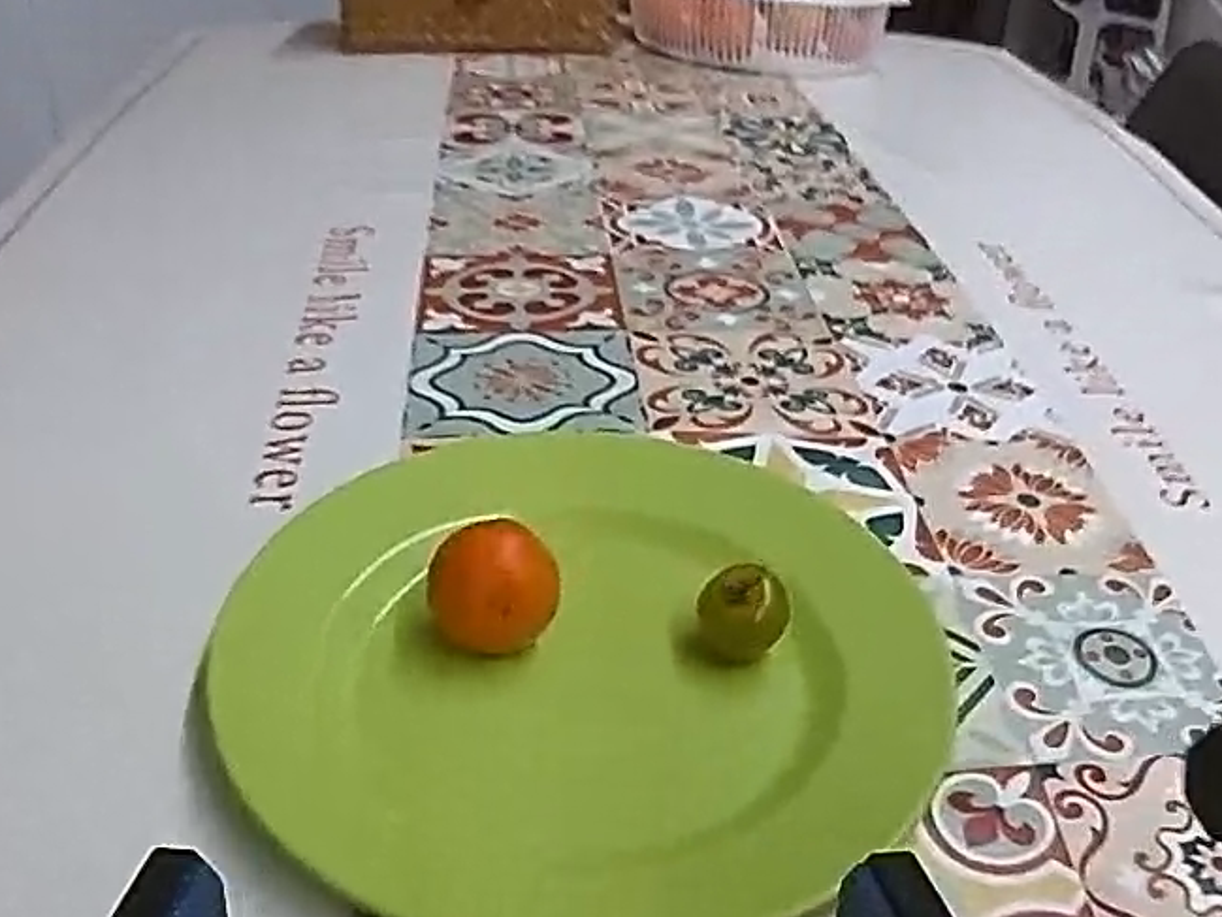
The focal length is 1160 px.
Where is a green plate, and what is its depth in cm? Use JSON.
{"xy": [601, 793], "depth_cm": 31.7}
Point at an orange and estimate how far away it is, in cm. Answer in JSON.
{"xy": [498, 580], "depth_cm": 34.2}
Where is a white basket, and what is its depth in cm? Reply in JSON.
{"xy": [748, 12], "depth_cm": 90.2}
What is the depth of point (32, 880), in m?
0.29
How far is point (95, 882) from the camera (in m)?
0.29
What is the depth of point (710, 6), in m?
0.91
